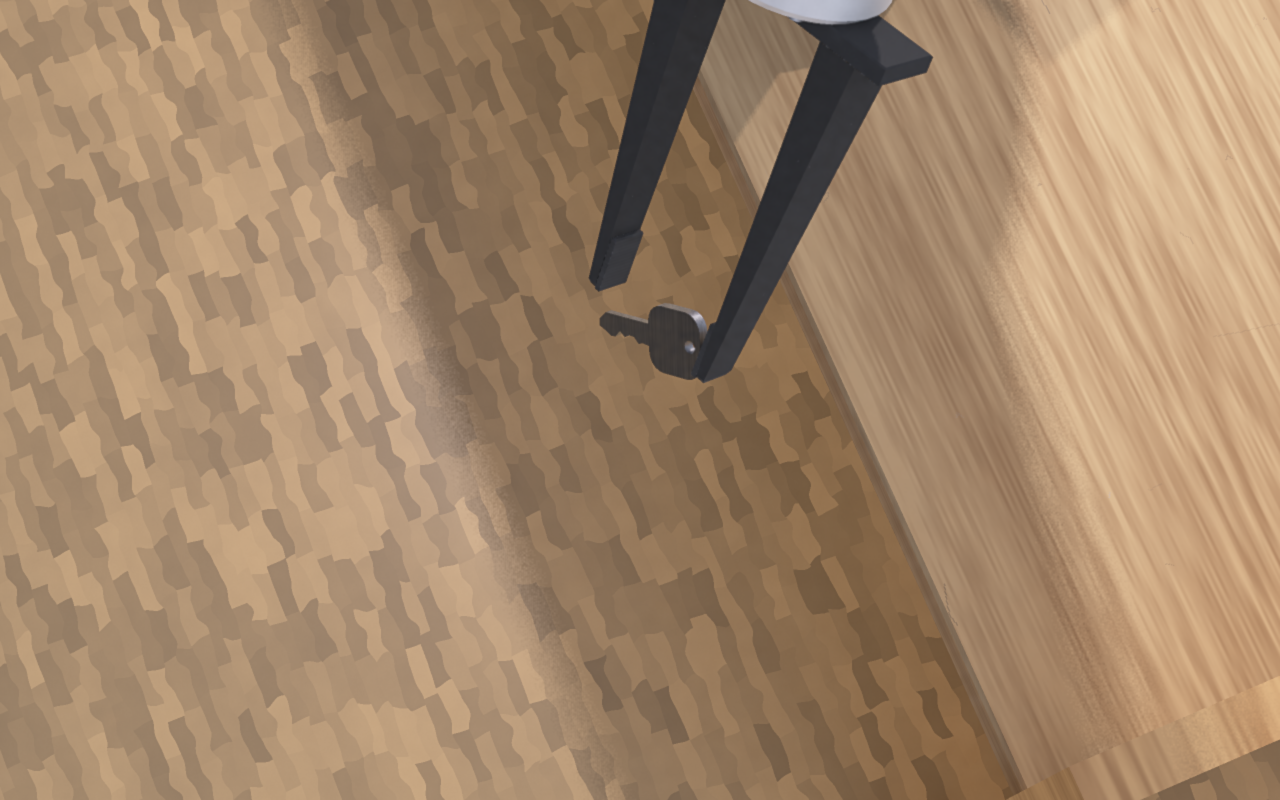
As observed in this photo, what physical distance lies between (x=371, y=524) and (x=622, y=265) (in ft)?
3.384

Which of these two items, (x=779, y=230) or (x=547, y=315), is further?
(x=547, y=315)

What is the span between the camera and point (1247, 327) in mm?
1038

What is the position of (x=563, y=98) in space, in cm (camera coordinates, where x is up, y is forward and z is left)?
(23.0, 181.2, 5.8)

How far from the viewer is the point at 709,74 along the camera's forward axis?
106.8 cm

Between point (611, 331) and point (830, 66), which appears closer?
point (830, 66)

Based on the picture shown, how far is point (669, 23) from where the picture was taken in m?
0.674

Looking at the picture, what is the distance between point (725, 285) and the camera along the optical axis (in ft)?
5.826

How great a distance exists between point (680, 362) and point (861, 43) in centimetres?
13.1

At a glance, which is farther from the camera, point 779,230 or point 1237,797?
point 1237,797

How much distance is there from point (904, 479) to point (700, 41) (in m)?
0.378

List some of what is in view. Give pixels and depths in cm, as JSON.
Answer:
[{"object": "key", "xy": [663, 336], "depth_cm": 72.1}]

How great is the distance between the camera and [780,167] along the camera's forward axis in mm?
659

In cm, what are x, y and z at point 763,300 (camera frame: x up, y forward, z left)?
(2.9, 69.5, -3.6)

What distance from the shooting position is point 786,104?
3.491 ft

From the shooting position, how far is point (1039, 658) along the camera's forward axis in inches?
39.54

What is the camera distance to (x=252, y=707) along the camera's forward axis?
1703 mm

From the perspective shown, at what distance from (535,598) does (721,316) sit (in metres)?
1.045
